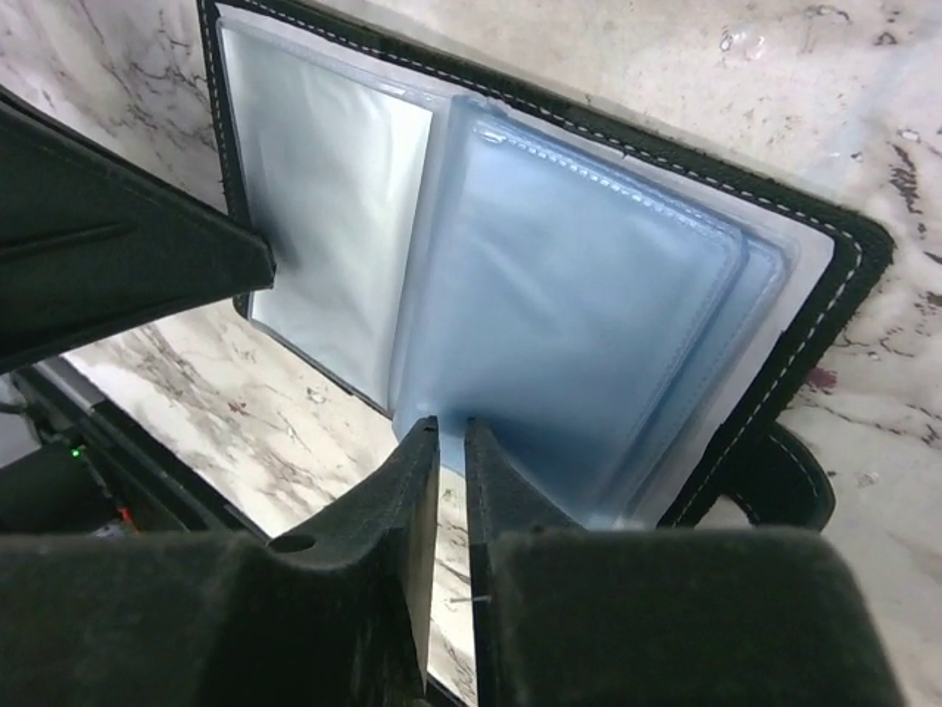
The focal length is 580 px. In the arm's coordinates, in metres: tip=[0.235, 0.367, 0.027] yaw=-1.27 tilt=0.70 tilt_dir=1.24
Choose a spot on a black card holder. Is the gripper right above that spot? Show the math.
Black card holder: at (754, 460)
Going straight down, the gripper lands at: (456, 430)
Offset right in the picture ≈ 0.068 m
Offset up in the picture ≈ 0.013 m (as if seen from straight overhead; perspective puts the point's pixel below the landing spot)
Picture right, in the arm's axes = (cos(yaw), sin(yaw)) = (cos(-1.27), sin(-1.27)) = (0.296, -0.955)
Picture up, in the arm's axes = (-sin(yaw), cos(yaw)) = (0.955, 0.296)
Move = offset right * picture right + offset up * picture up = 0.068 * (0.296, -0.955) + 0.013 * (0.955, 0.296) = (0.033, -0.061) m
New position = tip + move = (0.235, 0.367) + (0.033, -0.061) = (0.268, 0.306) m
Distance to move = sqrt(0.033^2 + (-0.061)^2) = 0.069 m
Lined up (within 0.02 m)? 0.069 >= 0.02, so no
